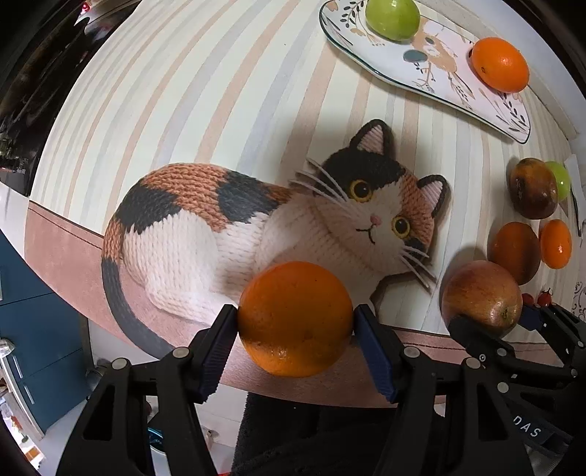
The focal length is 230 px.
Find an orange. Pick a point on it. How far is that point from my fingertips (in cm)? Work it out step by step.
Where the fingertips would meet: at (293, 306), depth ≈ 13.1 cm
Orange: at (296, 318), depth ≈ 9.7 cm
Ahead = object depth - fingertip depth = 9.7 - 13.1 = -3.4 cm
Right of the fingertips ≈ 0.1 cm
Down from the fingertips ≈ -0.4 cm
Total distance = √(ahead² + right² + down²) = √((-3.4)² + 0.1² + (-0.4)²) = 3.4 cm
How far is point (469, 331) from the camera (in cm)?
10.2
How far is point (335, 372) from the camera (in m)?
0.150
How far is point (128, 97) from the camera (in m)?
0.140
